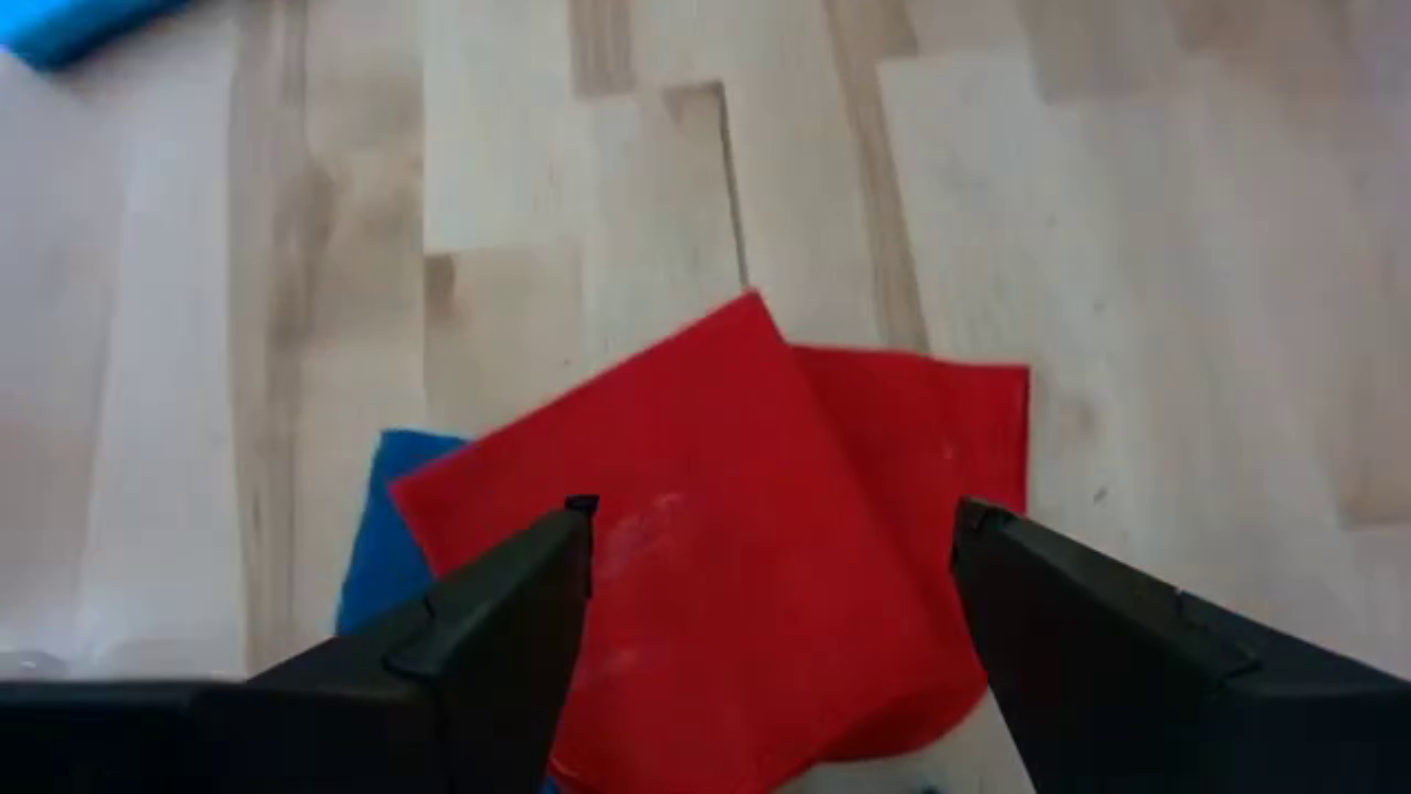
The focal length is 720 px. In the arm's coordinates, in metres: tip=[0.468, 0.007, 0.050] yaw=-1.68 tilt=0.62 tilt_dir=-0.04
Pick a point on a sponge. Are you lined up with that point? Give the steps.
Sponge: at (380, 548)
Going straight down, the gripper lands at: (770, 547)
Offset right in the picture ≈ -0.084 m
Offset up in the picture ≈ 0.000 m
Picture right, in the arm's axes = (cos(yaw), sin(yaw)) = (cos(-1.68), sin(-1.68)) = (-0.109, -0.994)
Picture up, in the arm's axes = (-sin(yaw), cos(yaw)) = (0.994, -0.109)
Move = offset right × picture right + offset up × picture up = -0.084 × (-0.109, -0.994) + 0.000 × (0.994, -0.109) = (0.009, 0.083) m
New position = tip + move = (0.468, 0.007) + (0.009, 0.083) = (0.477, 0.090) m
Length of the move = √(0.009² + 0.083²) = 0.083 m
Lined up (within 0.02 m)? 0.083 ≥ 0.02, so no
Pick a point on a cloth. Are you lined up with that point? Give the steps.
Cloth: at (728, 552)
Going straight down, the gripper lands at: (770, 547)
Offset right in the picture ≈ -0.009 m
Offset up in the picture ≈ -0.001 m
Picture right, in the arm's axes = (cos(yaw), sin(yaw)) = (cos(-1.68), sin(-1.68)) = (-0.109, -0.994)
Picture up, in the arm's axes = (-sin(yaw), cos(yaw)) = (0.994, -0.109)
Move = offset right × picture right + offset up × picture up = -0.009 × (-0.109, -0.994) + (-0.001) × (0.994, -0.109) = (0.000, 0.009) m
New position = tip + move = (0.468, 0.007) + (0.000, 0.009) = (0.468, 0.016) m
Length of the move = √(0.000² + 0.009²) = 0.009 m
Lined up (within 0.02 m)? 0.009 < 0.02, so yes
